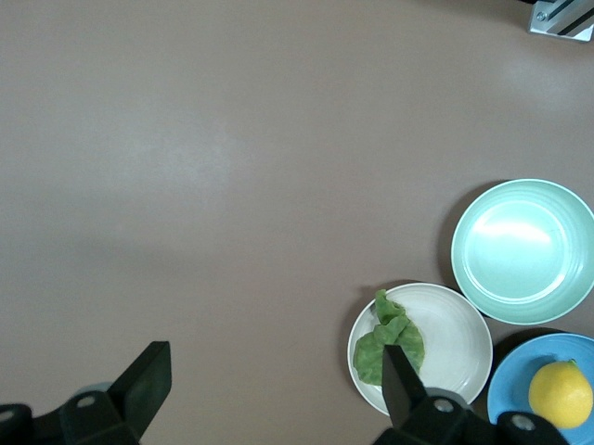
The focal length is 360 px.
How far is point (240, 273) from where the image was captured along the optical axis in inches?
20.71

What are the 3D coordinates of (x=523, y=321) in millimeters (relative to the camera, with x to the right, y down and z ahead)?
(304, 129, 484)

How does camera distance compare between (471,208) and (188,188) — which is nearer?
(471,208)

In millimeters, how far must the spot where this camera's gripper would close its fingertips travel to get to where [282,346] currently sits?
382

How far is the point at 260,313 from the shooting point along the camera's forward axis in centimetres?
52.7

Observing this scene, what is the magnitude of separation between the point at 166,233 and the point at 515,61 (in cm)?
54.7

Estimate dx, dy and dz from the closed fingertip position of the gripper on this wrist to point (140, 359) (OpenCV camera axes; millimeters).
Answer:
(-48, -13, -32)

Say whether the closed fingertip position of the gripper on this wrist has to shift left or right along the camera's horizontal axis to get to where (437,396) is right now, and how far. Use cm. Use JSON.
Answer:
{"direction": "right", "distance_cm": 5.3}

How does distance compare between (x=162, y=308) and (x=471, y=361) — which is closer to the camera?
(x=471, y=361)

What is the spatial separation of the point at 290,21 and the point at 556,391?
0.608 metres

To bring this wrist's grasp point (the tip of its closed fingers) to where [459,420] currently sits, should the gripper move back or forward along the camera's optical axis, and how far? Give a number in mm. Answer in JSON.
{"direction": "back", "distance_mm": 66}

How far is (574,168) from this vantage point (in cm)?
49.2

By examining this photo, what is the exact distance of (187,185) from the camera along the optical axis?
524mm

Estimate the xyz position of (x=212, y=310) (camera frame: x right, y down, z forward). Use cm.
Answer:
(-13.0, 12.4, 53.1)

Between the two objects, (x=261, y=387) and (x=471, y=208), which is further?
(x=261, y=387)

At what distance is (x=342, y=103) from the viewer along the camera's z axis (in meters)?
0.505

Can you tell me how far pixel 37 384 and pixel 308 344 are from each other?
42.7 centimetres

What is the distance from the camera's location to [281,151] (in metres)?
0.513

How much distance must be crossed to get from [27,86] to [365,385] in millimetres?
659

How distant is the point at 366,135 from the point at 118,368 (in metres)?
0.507

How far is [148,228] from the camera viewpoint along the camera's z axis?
530mm

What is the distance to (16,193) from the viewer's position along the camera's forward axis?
0.539 metres

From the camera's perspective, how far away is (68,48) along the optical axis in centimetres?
52.3

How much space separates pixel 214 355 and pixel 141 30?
48.8 cm

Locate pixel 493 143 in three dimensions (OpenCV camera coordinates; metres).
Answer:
(0.269, -0.116, 0.496)
